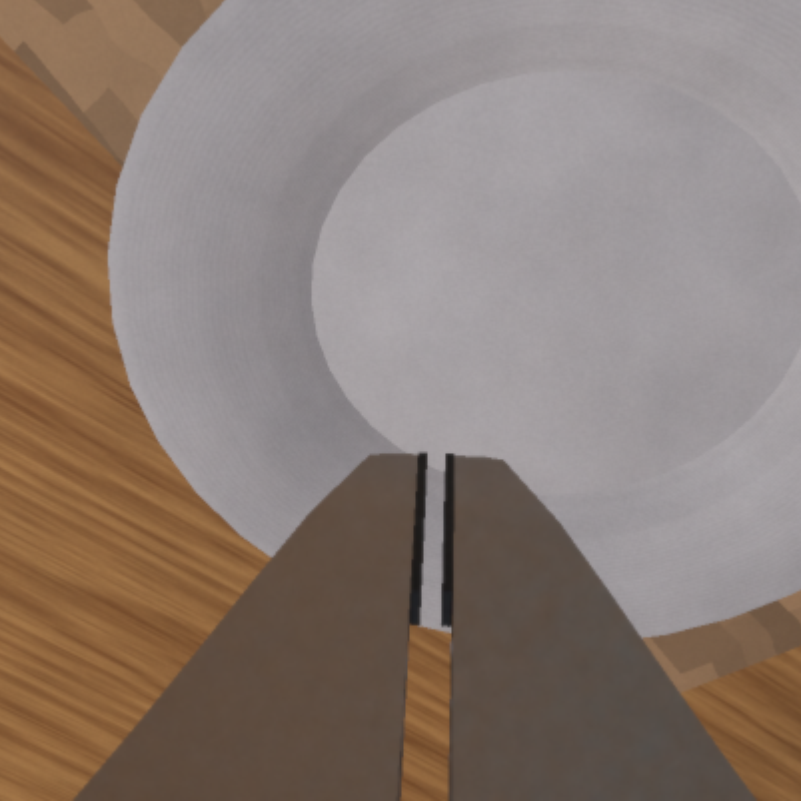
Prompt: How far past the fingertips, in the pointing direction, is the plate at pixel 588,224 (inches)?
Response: 4.0

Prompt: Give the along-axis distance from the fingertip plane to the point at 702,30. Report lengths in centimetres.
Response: 9.5

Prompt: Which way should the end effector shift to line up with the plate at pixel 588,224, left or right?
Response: right

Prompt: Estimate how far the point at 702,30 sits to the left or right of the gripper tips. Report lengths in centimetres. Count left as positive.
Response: -4.5

